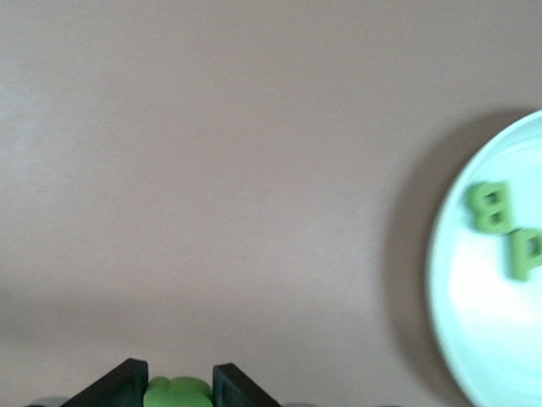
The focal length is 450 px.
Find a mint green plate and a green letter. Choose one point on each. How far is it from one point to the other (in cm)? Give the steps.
Mint green plate: pixel (505, 331), depth ≈ 26.9 cm
Green letter: pixel (488, 197), depth ≈ 26.6 cm
Gap across the image ≈ 8.2 cm
Depth gap = 26.9 − 26.6 = 0.3 cm
Total distance = √(gap across the image² + depth gap²) = √(8.2² + 0.3²) = 8.2 cm
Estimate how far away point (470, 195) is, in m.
0.26
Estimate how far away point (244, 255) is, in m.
0.25
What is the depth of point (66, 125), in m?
0.24
